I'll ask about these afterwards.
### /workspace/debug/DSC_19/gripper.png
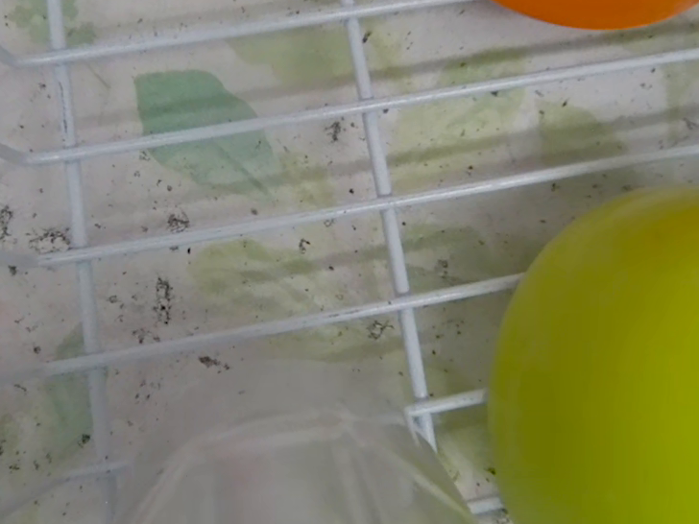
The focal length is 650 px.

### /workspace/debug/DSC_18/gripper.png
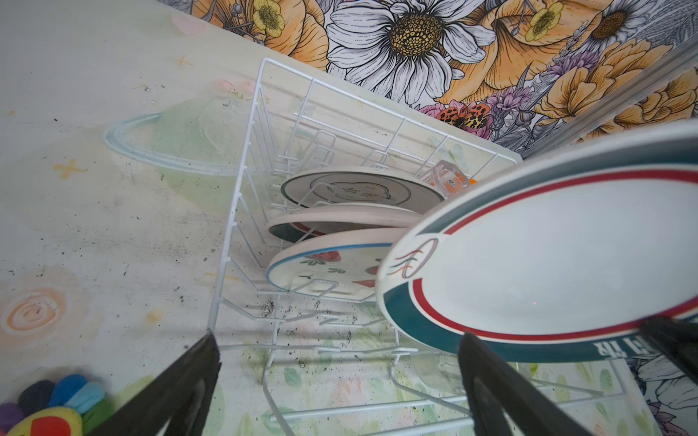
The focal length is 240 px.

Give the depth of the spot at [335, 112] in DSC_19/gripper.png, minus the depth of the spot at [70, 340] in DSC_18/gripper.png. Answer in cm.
-2.7 centimetres
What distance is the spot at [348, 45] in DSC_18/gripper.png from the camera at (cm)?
50.8 centimetres
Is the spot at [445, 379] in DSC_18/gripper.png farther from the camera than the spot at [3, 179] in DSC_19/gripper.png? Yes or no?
yes
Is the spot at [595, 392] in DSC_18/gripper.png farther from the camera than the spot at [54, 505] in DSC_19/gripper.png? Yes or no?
yes
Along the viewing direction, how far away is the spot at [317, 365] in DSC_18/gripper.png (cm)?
26.6 centimetres
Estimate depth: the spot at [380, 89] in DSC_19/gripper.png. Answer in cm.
20.2 centimetres
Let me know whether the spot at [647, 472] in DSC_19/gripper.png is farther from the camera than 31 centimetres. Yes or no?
no
